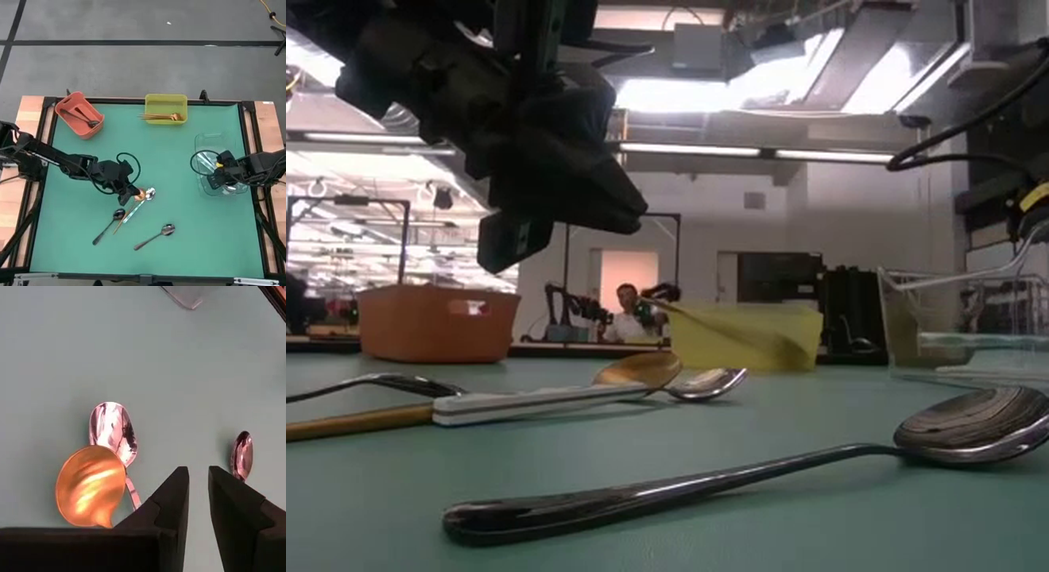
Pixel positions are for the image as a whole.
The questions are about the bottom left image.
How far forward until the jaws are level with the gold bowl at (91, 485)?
35 mm.

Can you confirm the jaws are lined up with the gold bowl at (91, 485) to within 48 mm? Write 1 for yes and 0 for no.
0

